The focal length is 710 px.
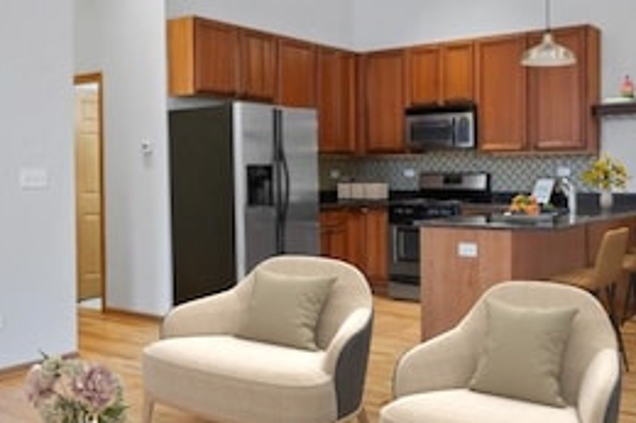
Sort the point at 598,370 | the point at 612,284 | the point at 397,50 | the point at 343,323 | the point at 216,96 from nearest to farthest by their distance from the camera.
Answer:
the point at 598,370, the point at 343,323, the point at 612,284, the point at 216,96, the point at 397,50

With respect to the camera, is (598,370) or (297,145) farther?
(297,145)

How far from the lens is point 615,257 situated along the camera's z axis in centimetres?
435

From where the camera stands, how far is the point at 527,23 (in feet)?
21.5

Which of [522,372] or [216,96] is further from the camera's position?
[216,96]

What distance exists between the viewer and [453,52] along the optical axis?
22.7 feet

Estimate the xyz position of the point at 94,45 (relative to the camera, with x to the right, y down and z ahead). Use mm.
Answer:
(-1930, -1486, 6623)

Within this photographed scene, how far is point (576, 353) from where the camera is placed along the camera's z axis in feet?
8.35

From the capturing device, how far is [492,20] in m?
6.80

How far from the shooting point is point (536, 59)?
5030mm

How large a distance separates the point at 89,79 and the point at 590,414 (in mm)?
5636

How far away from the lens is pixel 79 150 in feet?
24.1

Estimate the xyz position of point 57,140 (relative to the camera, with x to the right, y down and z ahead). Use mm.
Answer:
(-1658, -472, 4932)

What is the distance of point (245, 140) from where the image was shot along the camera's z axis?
5786 mm

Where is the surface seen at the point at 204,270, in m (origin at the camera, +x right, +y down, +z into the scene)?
(-0.87, 0.47, 5.97)

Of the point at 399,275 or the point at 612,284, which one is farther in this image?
the point at 399,275

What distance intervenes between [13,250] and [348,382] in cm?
264

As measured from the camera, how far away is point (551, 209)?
6.10m

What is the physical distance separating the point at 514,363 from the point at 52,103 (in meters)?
3.58

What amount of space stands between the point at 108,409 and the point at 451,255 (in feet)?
10.1

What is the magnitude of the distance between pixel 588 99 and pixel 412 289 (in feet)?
8.09

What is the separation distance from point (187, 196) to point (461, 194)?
9.05ft

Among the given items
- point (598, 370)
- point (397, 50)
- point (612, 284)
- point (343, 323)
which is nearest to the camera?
point (598, 370)
